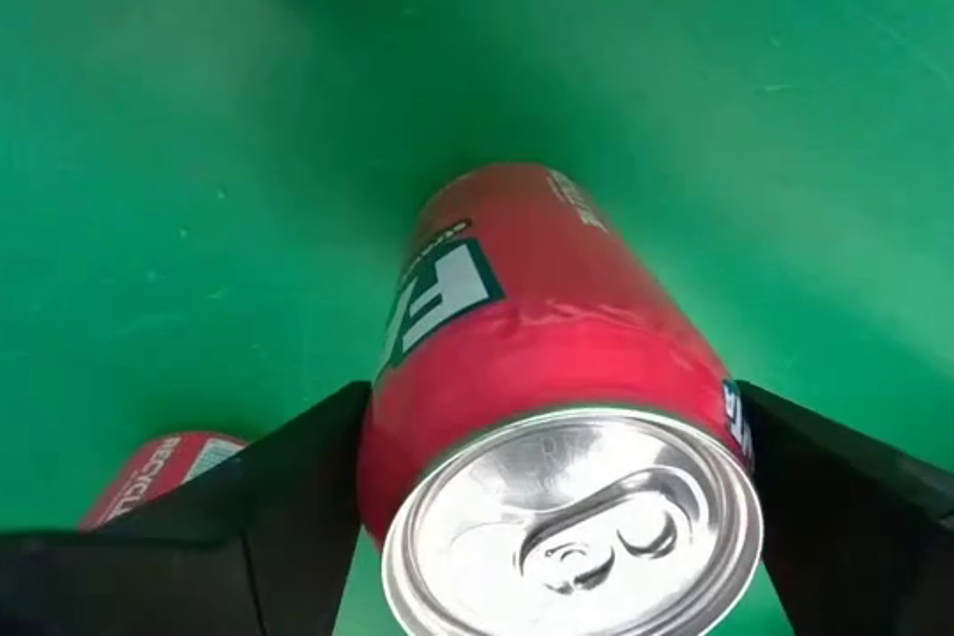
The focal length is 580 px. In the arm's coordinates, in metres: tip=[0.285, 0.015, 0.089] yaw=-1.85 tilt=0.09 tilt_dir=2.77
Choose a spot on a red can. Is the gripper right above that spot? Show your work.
Red can: at (543, 336)
Going straight down, the gripper lands at: (564, 411)
Offset right in the image ≈ -0.006 m
Offset up in the image ≈ 0.027 m
Image right, in the arm's axes = (cos(yaw), sin(yaw)) = (cos(-1.85), sin(-1.85)) = (-0.276, -0.961)
Image up, in the arm's axes = (-sin(yaw), cos(yaw)) = (0.961, -0.276)
Move = offset right × image right + offset up × image up = -0.006 × (-0.276, -0.961) + 0.027 × (0.961, -0.276) = (0.028, -0.002) m
Target = tip + move = (0.285, 0.015) + (0.028, -0.002) = (0.313, 0.013) m
Length of the move = √(0.028² + (-0.002)²) = 0.028 m
Lined up (within 0.02 m)? 0.028 ≥ 0.02, so no
